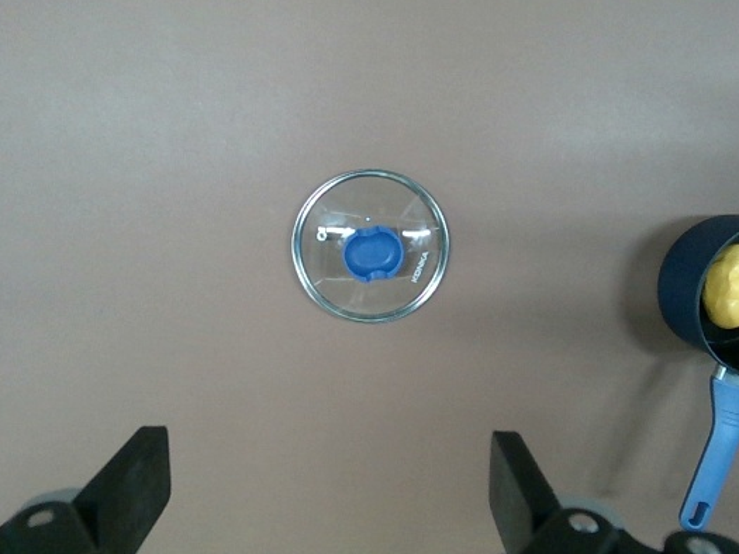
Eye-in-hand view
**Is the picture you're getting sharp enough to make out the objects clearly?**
Yes, the objects are reasonably sharp and easy to make out.

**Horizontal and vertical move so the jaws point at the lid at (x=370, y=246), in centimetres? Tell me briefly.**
Approximately 1.6 centimetres right and 3.7 centimetres up.

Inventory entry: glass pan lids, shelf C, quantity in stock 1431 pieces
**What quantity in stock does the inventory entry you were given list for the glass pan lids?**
The entry lists 1431 pieces in stock.

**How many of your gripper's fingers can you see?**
Two fingers

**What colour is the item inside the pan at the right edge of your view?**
Yellow

